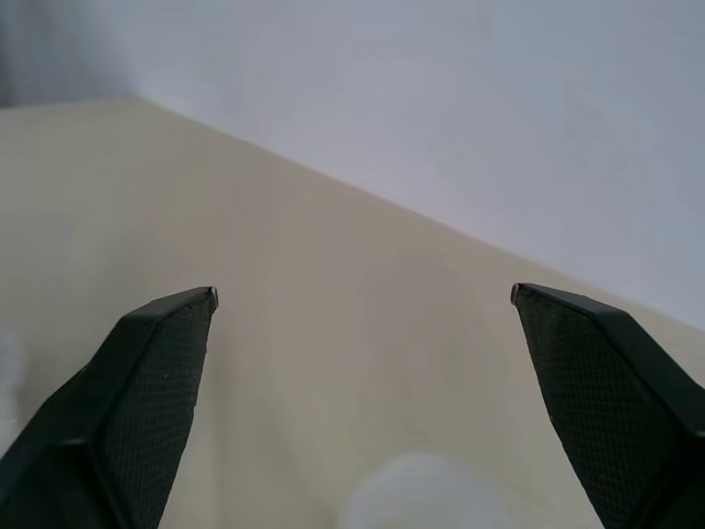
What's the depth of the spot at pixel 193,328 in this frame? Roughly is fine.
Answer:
Roughly 89mm.
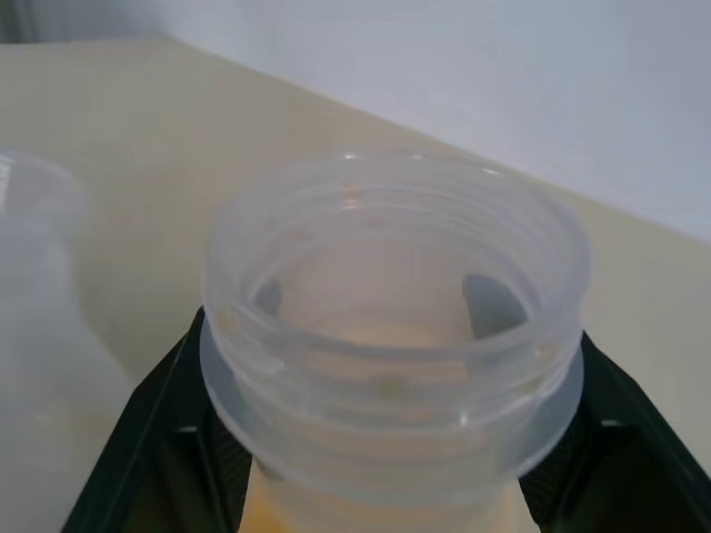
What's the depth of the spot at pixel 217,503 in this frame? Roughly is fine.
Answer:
Roughly 66mm.
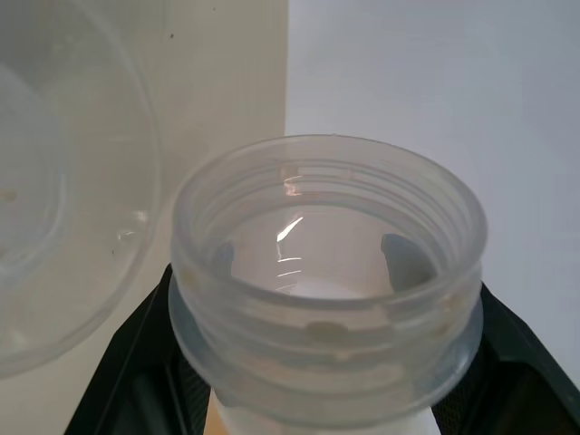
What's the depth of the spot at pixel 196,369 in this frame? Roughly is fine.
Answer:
Roughly 66mm.
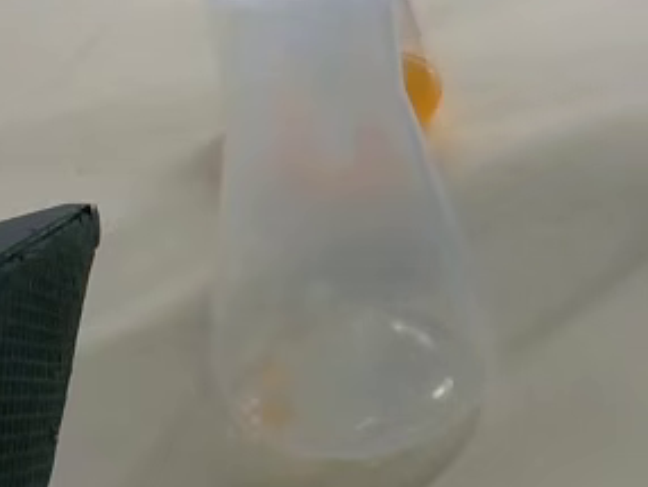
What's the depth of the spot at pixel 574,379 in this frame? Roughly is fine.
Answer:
Roughly 248mm.
